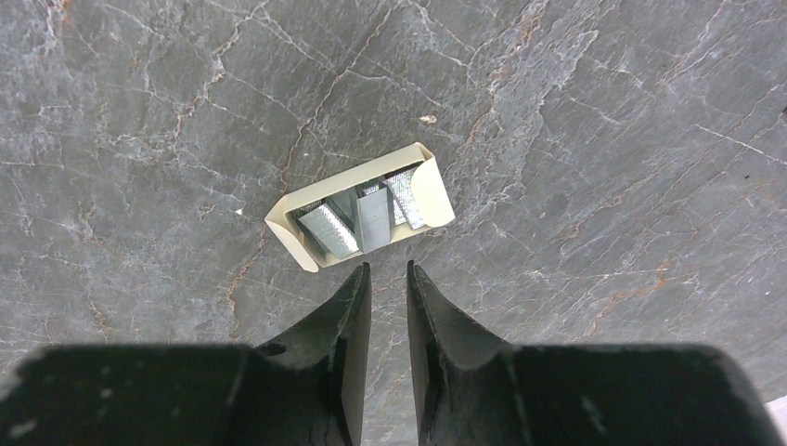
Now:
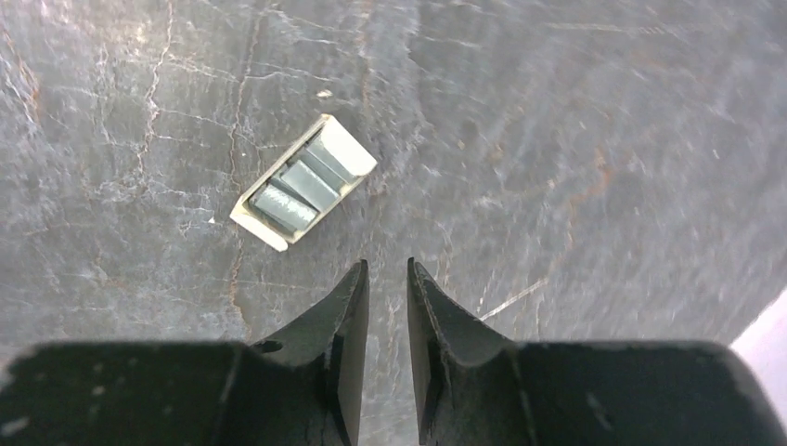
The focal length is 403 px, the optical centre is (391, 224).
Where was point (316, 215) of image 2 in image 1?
[361, 247]
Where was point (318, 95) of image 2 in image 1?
[421, 118]
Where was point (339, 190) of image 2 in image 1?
[397, 228]
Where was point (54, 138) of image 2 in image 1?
[76, 64]
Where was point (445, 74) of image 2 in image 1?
[566, 141]
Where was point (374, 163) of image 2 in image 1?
[452, 216]
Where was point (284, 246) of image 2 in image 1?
[311, 267]
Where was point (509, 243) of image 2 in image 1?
[536, 316]
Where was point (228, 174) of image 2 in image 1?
[279, 169]
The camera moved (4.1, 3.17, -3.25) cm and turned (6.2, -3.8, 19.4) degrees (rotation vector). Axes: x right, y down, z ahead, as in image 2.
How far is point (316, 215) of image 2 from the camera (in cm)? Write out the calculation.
Match in image 1: (361, 247)
Lens distortion: small
Without the rotation = (361, 247) rotated by (-6.2, 3.8, -19.4) degrees = (404, 295)
Parallax in x = 404 - 316 = 88 px
Pixels from centre = 404 - 391 = 13 px
Depth = (focal length × move right - pixels from centre × move ahead) / parallax = (403 × 4.1 - 13 × (-3.25)) / 88 = (1652.3 - (-42.25)) / 88 = 1694.55 / 88 = 19.3 cm
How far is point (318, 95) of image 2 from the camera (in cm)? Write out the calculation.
Match in image 1: (421, 118)
Lens distortion: small
Without the rotation = (421, 118) rotated by (-6.2, 3.8, -19.4) degrees = (417, 154)
Parallax in x = 417 - 318 = 99 px
Pixels from centre = 417 - 391 = 26 px
Depth = (focal length × move right - pixels from centre × move ahead) / parallax = (403 × 4.1 - 26 × (-3.25)) / 99 = (1652.3 - (-84.5)) / 99 = 1736.8 / 99 = 17.5 cm
